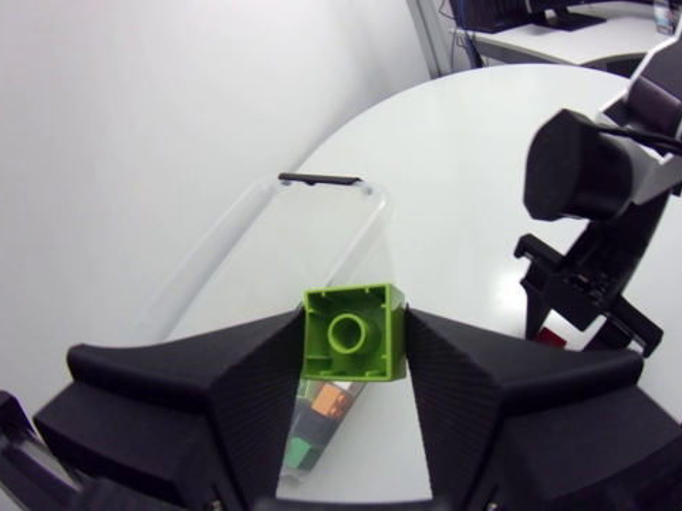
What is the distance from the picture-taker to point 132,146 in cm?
43.6

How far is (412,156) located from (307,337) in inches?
21.51

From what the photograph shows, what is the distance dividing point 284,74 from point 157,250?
48.4 centimetres

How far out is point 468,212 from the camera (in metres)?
0.437

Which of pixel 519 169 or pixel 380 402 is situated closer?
pixel 380 402

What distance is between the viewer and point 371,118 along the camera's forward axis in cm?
77.1

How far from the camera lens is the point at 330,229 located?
34.5 cm

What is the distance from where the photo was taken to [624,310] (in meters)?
0.178

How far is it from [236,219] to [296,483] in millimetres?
302

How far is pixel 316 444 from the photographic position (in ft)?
0.938

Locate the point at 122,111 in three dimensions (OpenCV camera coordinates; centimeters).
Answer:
(-36.6, -22.9, 40.4)

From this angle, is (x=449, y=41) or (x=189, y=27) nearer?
(x=189, y=27)

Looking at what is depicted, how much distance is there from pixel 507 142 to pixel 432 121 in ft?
0.652

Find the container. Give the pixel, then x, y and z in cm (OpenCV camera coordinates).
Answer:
[338,213], at (-0.2, -4.1, 31.4)

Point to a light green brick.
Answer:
[355, 337]

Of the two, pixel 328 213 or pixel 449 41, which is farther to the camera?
pixel 449 41

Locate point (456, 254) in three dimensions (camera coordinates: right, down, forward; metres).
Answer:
(0.150, 0.000, 0.399)

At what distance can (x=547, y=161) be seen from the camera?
6.11 inches

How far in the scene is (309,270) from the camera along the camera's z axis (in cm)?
42.9
